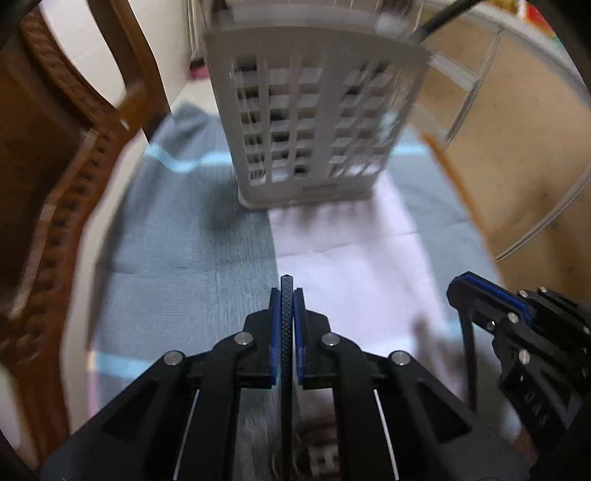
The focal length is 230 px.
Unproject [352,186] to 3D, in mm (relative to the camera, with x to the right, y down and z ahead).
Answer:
(60, -47, 193)

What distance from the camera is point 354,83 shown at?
0.349 ft

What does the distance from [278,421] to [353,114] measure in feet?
0.690

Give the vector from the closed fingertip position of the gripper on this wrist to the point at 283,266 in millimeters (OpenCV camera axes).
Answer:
(-1, -14, 43)

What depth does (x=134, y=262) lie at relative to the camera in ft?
0.539

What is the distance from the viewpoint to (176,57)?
37.20 inches

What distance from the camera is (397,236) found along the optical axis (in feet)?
0.606

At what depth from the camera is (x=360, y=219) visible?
19.4cm

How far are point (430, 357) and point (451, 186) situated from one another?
0.623 ft

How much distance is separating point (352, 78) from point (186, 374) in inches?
6.36

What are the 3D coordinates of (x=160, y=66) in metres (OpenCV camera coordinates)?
(-0.666, -0.919, 0.811)

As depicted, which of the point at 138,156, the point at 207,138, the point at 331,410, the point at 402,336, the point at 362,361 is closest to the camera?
the point at 362,361

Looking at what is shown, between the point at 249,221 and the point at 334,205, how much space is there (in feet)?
0.253

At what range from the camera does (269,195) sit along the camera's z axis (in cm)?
18.9

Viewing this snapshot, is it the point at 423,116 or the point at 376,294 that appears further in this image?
the point at 423,116

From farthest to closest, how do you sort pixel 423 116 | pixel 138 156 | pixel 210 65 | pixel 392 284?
1. pixel 423 116
2. pixel 138 156
3. pixel 392 284
4. pixel 210 65

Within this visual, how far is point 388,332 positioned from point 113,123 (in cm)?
27.5

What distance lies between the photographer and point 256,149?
0.476 ft

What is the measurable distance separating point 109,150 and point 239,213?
0.129 m

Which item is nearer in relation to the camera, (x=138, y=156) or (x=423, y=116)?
(x=138, y=156)

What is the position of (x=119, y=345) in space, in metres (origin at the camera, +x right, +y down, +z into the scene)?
(-0.128, 0.082, 0.126)

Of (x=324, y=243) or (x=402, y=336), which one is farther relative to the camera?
(x=324, y=243)

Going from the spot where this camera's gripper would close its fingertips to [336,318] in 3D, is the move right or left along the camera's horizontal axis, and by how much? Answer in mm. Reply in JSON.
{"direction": "right", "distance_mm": 37}

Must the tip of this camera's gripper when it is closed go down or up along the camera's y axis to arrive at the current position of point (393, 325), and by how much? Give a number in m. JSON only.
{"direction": "down", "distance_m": 0.030}

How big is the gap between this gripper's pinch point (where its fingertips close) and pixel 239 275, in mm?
53

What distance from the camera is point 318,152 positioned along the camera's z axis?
156 millimetres

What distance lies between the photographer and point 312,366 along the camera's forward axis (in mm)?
69
